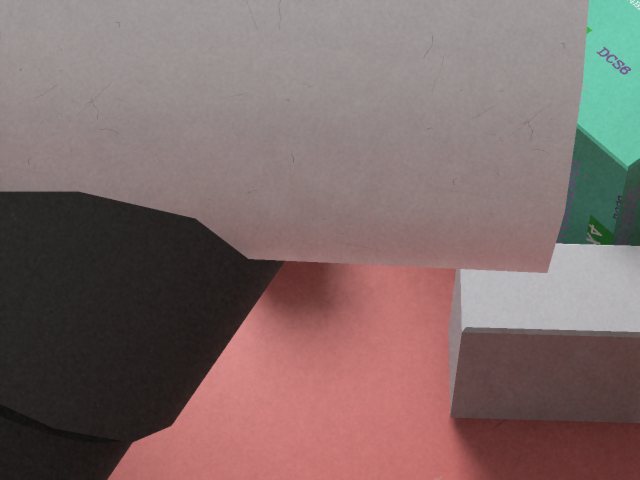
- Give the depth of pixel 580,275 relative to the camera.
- 24.7 inches.
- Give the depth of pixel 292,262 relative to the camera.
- 27.2 inches.
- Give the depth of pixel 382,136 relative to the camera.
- 11.5 inches.
